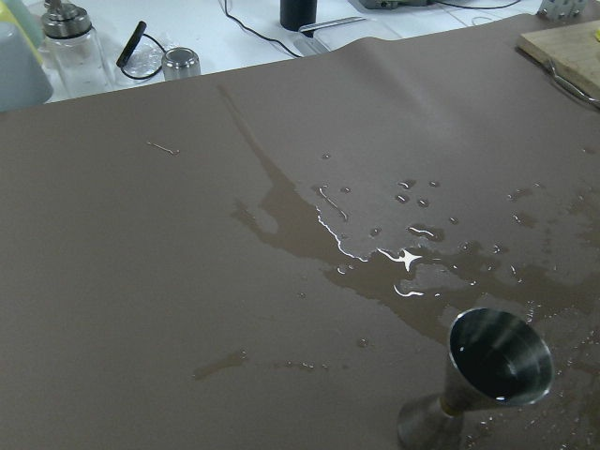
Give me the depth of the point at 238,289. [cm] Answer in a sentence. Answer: Seen from the camera, the point at 238,289 lies at a depth of 34.6 cm.
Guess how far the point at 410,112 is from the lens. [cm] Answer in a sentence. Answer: In camera coordinates, the point at 410,112 has a depth of 50.6 cm.
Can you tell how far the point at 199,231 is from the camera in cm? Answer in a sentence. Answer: From the lens, the point at 199,231 is about 38.2 cm away.
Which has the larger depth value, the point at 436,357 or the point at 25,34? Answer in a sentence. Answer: In terms of distance to the camera, between the point at 436,357 and the point at 25,34 the larger belongs to the point at 25,34.
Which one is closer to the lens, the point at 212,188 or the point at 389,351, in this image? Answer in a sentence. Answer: The point at 212,188 and the point at 389,351 differ in depth, and the closer of them is the point at 389,351.
